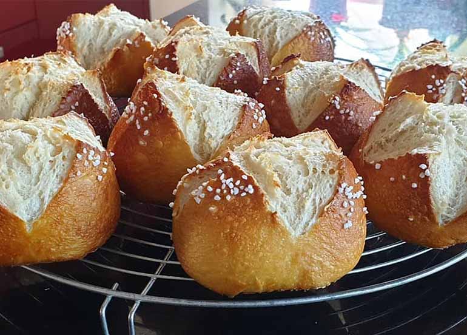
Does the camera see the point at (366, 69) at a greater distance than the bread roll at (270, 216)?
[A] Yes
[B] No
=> A
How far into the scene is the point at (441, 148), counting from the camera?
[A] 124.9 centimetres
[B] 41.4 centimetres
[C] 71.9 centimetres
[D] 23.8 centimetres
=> B
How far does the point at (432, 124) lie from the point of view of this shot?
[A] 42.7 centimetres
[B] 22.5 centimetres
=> A
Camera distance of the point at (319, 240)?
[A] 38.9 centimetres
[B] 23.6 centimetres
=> A
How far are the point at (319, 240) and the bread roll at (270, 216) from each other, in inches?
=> 1.0 inches
